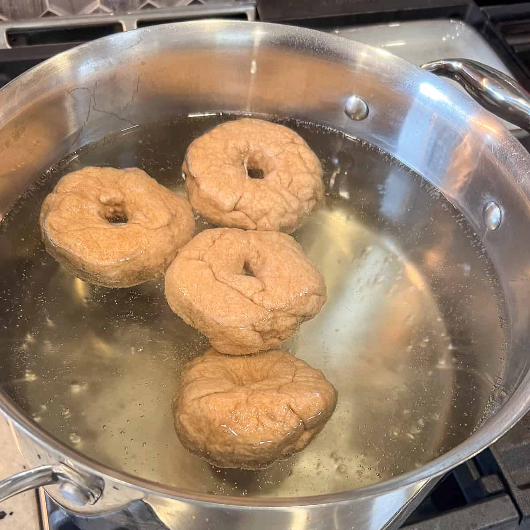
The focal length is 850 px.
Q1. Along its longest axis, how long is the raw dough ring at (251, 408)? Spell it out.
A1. ten centimetres

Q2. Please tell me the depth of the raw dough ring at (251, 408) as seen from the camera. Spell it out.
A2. fifty centimetres

